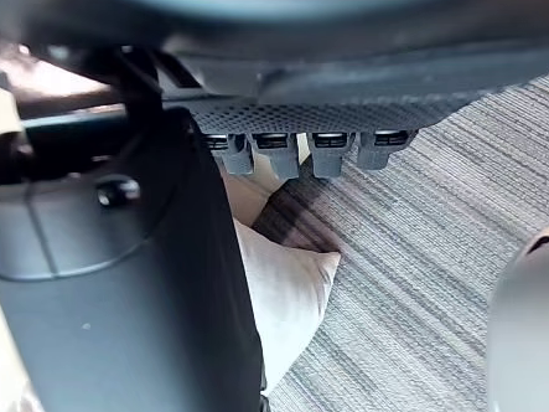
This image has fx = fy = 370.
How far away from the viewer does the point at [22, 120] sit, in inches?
2.0in or so.
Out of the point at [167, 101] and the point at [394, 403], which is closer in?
the point at [167, 101]
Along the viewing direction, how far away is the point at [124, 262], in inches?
Close to 1.8in.
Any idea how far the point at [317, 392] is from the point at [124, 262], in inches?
Best guess: 24.8in.
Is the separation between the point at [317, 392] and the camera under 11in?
No
